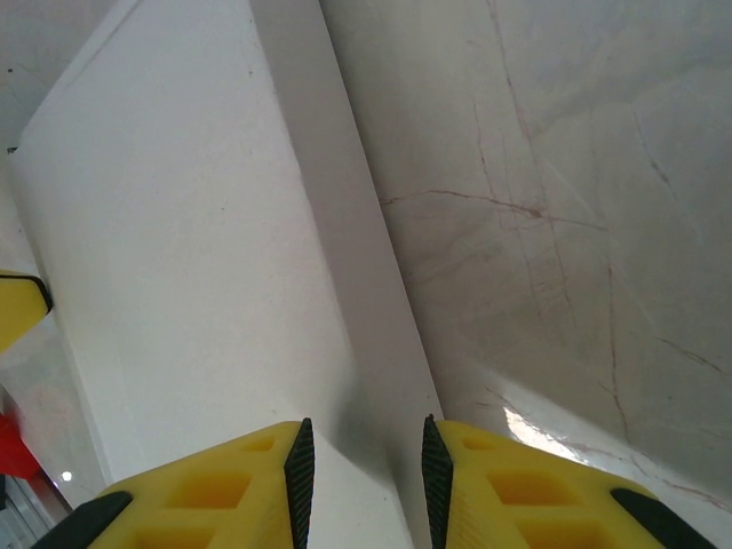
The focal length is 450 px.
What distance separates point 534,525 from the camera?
5.6cm

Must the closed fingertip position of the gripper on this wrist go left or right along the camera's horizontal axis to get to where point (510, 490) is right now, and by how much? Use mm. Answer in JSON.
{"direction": "right", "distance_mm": 22}

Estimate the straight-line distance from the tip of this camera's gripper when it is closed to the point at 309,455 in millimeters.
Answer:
12

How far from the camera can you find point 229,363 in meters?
0.117

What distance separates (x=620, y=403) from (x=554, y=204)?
0.147ft

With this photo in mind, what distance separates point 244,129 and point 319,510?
0.296 ft

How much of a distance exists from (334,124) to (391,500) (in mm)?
82

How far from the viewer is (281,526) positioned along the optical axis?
0.066 m

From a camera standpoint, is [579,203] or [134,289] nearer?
[579,203]

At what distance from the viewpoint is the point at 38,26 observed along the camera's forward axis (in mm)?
197

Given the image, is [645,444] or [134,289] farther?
[134,289]

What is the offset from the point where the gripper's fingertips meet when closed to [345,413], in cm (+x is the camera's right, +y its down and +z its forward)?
(-0.5, -0.6, 0.2)

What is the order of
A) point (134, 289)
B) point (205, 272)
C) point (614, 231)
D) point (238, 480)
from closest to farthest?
point (238, 480), point (614, 231), point (205, 272), point (134, 289)

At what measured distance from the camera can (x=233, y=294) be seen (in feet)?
0.361

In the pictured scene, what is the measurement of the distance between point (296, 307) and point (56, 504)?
313 mm

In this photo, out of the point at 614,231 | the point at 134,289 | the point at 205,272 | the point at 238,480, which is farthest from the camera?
the point at 134,289

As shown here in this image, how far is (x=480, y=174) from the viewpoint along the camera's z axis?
0.102 meters

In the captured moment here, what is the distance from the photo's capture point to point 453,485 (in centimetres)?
6.5

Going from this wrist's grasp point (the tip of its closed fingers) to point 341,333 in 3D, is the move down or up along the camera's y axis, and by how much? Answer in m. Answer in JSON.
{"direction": "up", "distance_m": 0.023}

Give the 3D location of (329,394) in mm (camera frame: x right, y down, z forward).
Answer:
(-7, 25, 96)

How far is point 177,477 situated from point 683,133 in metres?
0.104

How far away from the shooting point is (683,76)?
79 millimetres

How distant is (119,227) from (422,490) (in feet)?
0.381

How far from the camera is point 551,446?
0.105 meters

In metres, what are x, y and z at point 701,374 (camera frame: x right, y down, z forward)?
(0.066, 0.019, 0.086)

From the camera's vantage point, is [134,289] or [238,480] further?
[134,289]

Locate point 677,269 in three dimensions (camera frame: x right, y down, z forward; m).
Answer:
(0.061, -0.001, 0.085)
